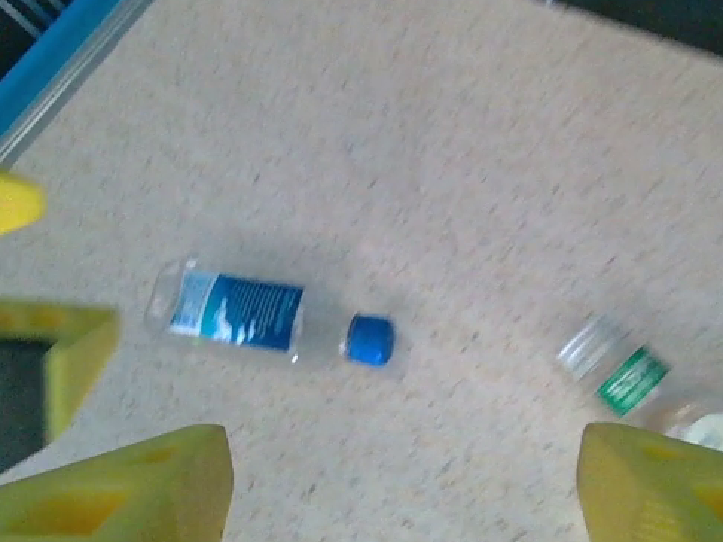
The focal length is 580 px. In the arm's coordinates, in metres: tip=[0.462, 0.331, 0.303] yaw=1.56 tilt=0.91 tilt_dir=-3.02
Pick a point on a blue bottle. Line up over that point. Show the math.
Blue bottle: pixel (267, 313)
Spot straight below the gripper: (481, 494)
Gap right in the image ≈ -0.121 m
Gap up in the image ≈ 0.101 m
Image right, in the arm's axes = (cos(yaw), sin(yaw)) = (cos(1.56), sin(1.56)) = (0.011, 1.000)
Image up, in the arm's axes = (-sin(yaw), cos(yaw)) = (-1.000, 0.011)
Move = gap right × image right + gap up × image up = -0.121 × (0.011, 1.000) + 0.101 × (-1.000, 0.011) = (-0.102, -0.120) m
Target = tip + move = (0.462, 0.331) + (-0.102, -0.120) = (0.360, 0.211) m
Distance to move = √((-0.102)² + (-0.120)²) = 0.157 m
Lined up already (within 0.02 m)? 0.157 ≥ 0.02, so no
